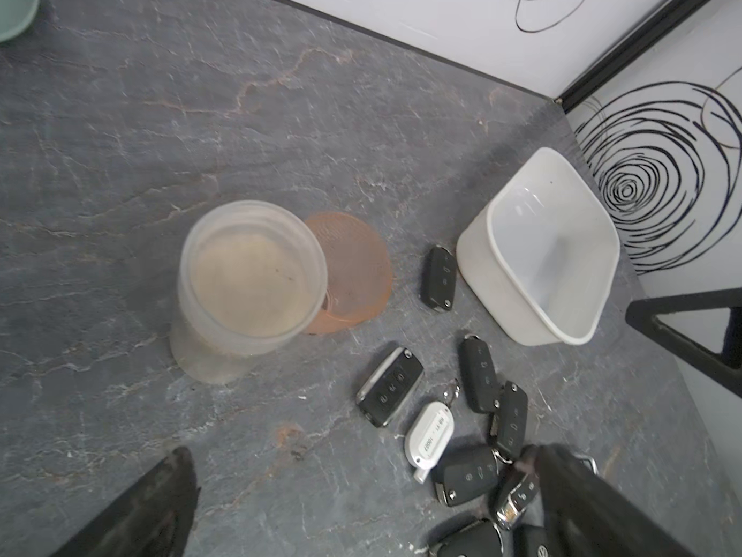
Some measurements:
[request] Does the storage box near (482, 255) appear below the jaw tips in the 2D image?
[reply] no
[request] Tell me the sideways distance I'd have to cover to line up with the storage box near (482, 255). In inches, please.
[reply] right 4.7 inches
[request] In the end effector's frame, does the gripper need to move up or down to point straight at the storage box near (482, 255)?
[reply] down
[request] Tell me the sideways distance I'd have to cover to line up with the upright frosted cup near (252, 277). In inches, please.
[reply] left 1.9 inches
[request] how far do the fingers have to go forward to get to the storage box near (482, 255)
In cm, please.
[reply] 25.9 centimetres
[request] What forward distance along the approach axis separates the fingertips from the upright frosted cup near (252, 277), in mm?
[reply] 76 millimetres
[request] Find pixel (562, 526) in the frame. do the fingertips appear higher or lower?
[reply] higher
